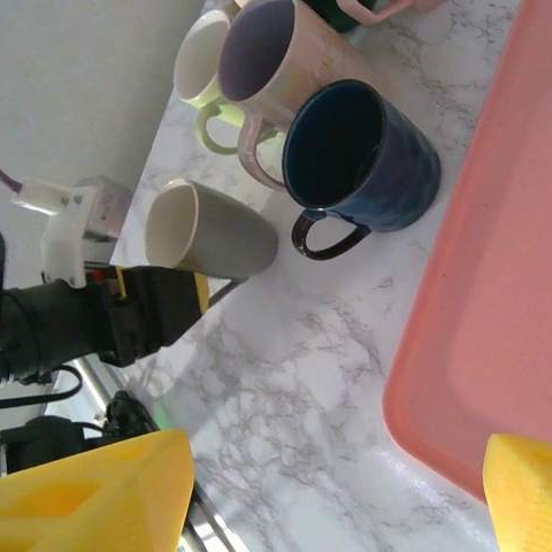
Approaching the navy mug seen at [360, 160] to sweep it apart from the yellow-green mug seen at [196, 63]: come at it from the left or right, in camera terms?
Left

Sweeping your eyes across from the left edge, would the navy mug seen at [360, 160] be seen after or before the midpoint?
After

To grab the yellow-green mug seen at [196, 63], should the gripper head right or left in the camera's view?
Left

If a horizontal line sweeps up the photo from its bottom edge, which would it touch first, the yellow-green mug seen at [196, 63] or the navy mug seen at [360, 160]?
The navy mug

